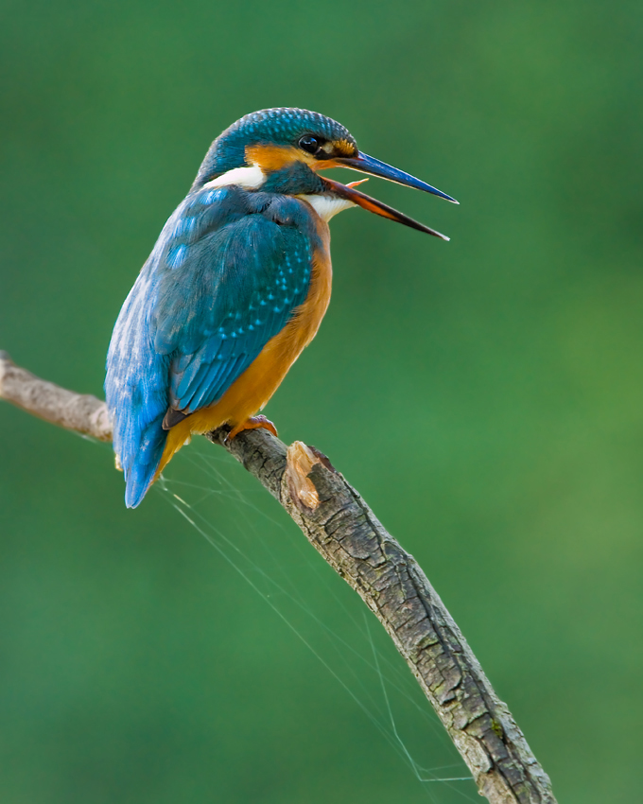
gripper aperture needed for the bird near (233,287)? Answer: ~5.4 cm
